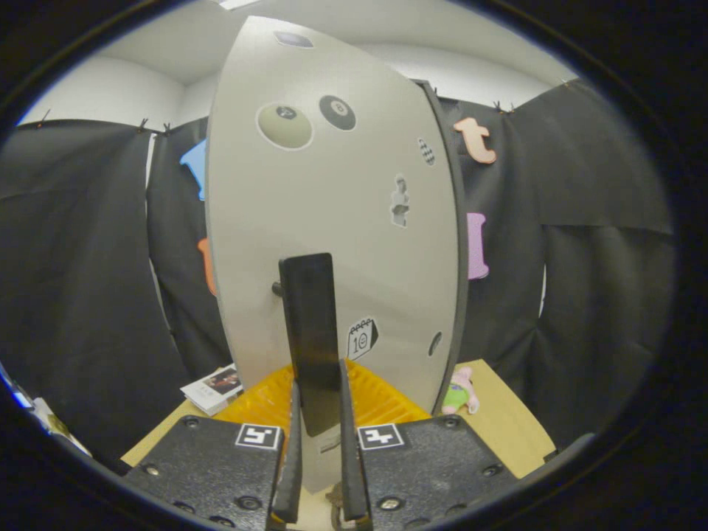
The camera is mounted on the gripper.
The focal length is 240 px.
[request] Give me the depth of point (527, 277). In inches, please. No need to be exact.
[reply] 31
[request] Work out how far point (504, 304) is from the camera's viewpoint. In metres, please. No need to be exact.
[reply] 0.80
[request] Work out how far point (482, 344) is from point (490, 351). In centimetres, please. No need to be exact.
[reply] 7
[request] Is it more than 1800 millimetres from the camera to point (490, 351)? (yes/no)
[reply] No
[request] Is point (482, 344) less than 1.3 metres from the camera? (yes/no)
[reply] Yes
